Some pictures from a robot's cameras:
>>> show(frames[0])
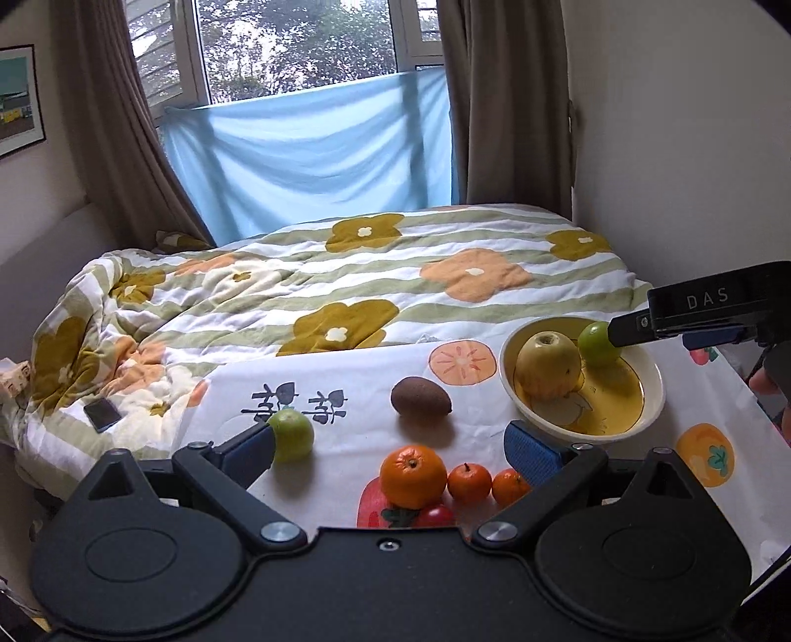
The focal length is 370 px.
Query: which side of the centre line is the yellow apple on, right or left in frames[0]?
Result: right
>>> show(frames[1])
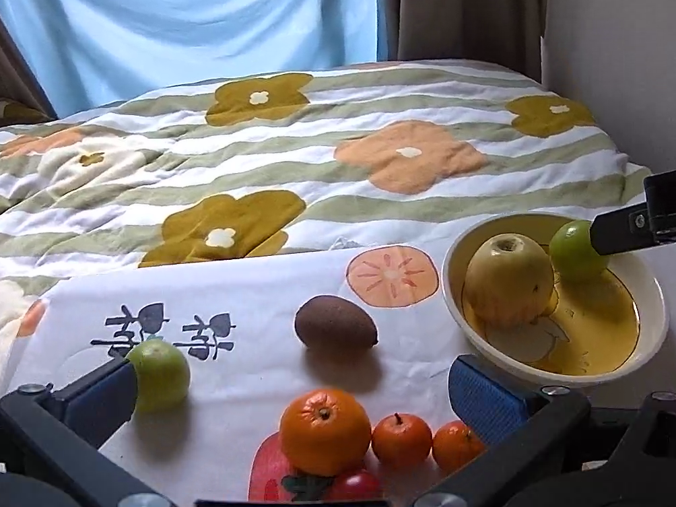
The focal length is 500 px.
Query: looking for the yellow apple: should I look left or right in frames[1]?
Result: right
